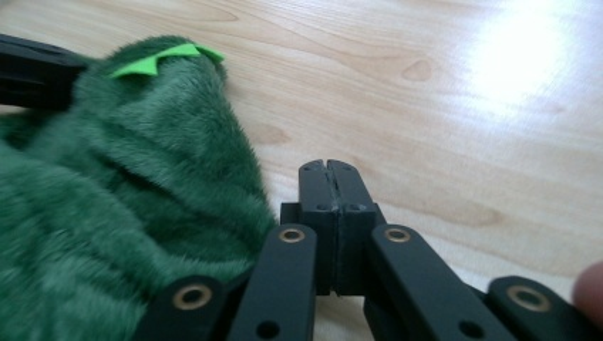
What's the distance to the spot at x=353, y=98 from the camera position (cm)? 13.8 centimeters
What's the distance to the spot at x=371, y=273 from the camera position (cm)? 7.5 centimeters
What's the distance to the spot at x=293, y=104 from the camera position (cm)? 14.0 centimeters
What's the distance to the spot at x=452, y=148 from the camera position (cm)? 12.1 centimeters
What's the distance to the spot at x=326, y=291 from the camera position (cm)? 7.8 centimeters
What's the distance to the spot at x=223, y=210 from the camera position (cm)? 9.2 centimeters
